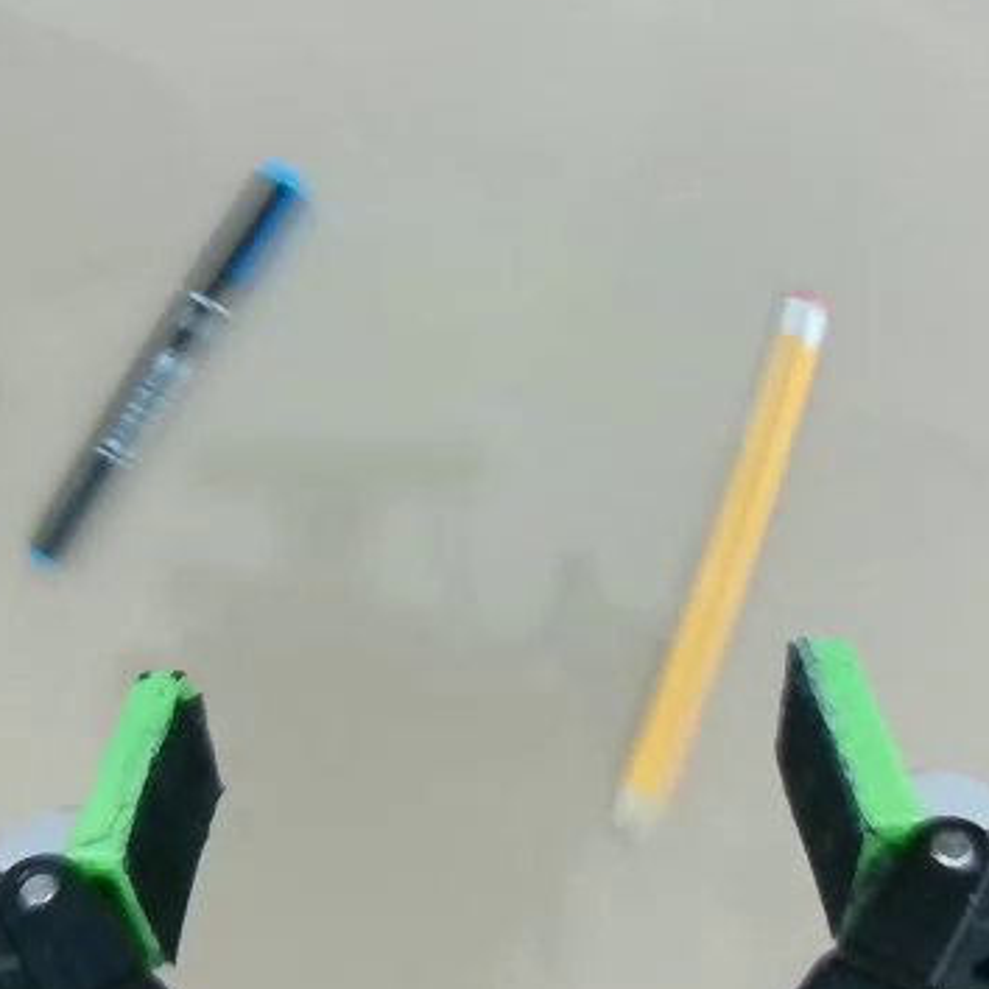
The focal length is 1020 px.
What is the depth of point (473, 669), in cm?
29.1
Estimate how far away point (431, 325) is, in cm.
29.5
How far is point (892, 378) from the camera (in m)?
0.321
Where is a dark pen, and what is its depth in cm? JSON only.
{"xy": [166, 372], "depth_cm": 27.8}
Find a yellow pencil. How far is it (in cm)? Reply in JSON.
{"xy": [724, 562], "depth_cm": 30.6}
